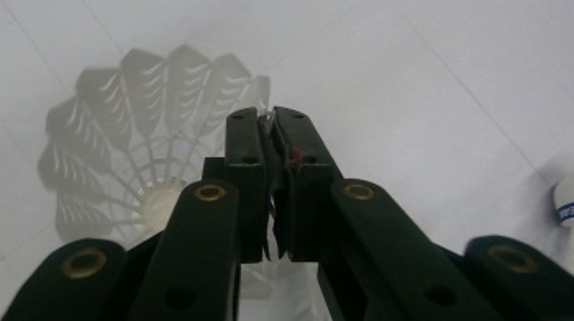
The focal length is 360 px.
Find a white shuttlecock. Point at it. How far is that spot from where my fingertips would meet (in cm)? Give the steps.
Where the fingertips would meet: at (262, 145), depth: about 10.8 cm
White shuttlecock: at (136, 131), depth: about 16.0 cm
Forward = object depth - fingertip depth = 16.0 - 10.8 = 5.2 cm
Right of the fingertips: about -5.4 cm
Down from the fingertips: about -0.8 cm
Distance = sqrt(forward^2 + right^2 + down^2) = sqrt(5.2^2 + (-5.4)^2 + (-0.8)^2) = 7.5 cm
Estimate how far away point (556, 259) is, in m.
0.159
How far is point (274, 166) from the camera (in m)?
0.094
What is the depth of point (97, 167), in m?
0.155
